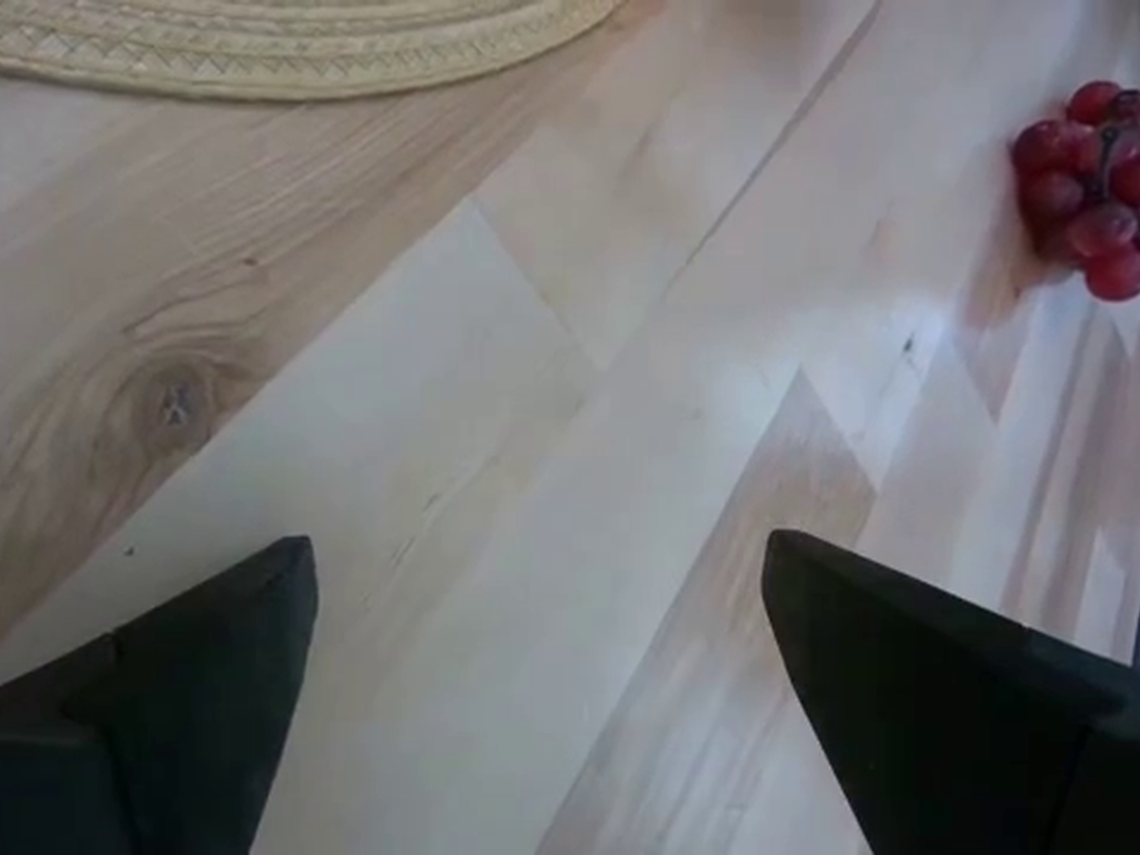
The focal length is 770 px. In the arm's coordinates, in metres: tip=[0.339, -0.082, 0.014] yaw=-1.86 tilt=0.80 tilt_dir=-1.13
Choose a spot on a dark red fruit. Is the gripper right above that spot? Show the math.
Dark red fruit: at (1119, 274)
Where the gripper would land: (457, 567)
Error right in the image ≈ 0.276 m
Error up in the image ≈ 0.101 m
Image right, in the arm's axes = (cos(yaw), sin(yaw)) = (cos(-1.86), sin(-1.86)) = (-0.285, -0.958)
Image up, in the arm's axes = (-sin(yaw), cos(yaw)) = (0.958, -0.285)
Move = error right × image right + error up × image up = 0.276 × (-0.285, -0.958) + 0.101 × (0.958, -0.285) = (0.018, -0.293) m
Goal = tip + move = (0.339, -0.082) + (0.018, -0.293) = (0.357, -0.375) m
Length of the move = √(0.018² + (-0.293)²) = 0.294 m
Lined up (within 0.02 m)? 0.294 ≥ 0.02, so no
